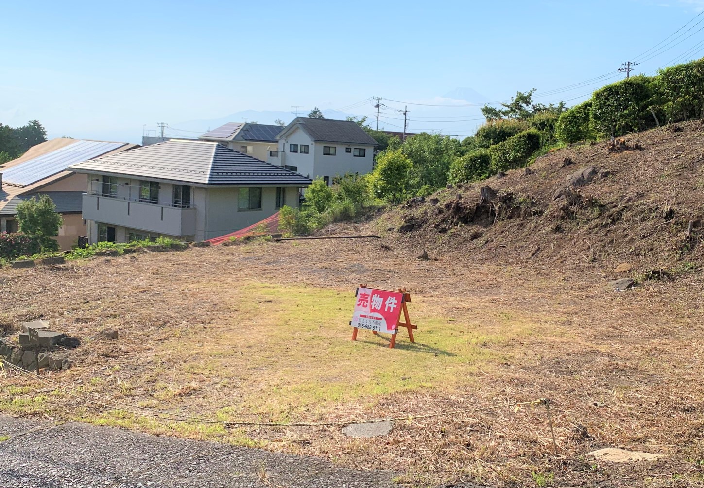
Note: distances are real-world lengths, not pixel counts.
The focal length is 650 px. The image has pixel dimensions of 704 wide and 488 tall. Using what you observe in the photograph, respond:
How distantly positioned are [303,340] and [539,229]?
8.05m

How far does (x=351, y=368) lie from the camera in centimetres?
698

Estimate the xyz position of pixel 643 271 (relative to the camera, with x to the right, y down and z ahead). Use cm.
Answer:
(522, 49, 1124)

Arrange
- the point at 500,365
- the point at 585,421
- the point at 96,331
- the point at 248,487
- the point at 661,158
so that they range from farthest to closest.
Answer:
the point at 661,158
the point at 96,331
the point at 500,365
the point at 585,421
the point at 248,487

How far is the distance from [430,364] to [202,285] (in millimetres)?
5984

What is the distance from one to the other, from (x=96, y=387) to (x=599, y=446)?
4713 mm

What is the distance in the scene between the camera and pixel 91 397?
6187mm

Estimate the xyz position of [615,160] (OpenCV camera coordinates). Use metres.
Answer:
(6.60, -2.08, 15.79)

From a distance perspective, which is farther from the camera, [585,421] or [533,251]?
[533,251]

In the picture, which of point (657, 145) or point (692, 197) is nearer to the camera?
point (692, 197)

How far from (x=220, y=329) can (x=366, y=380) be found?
9.51 ft

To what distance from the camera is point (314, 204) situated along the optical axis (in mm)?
22528

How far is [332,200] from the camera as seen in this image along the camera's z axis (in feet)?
72.6

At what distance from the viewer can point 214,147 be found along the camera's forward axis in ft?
85.7

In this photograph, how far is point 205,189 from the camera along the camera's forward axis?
23626mm

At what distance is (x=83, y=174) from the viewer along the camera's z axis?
3086 centimetres

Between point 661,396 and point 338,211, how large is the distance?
1564cm

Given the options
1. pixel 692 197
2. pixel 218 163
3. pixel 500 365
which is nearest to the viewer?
pixel 500 365

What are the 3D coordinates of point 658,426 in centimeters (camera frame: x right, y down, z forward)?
(237, 141, 484)

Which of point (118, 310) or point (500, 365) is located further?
point (118, 310)

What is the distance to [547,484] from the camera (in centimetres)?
395

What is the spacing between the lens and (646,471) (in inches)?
159

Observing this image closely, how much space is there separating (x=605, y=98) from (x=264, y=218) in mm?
13692
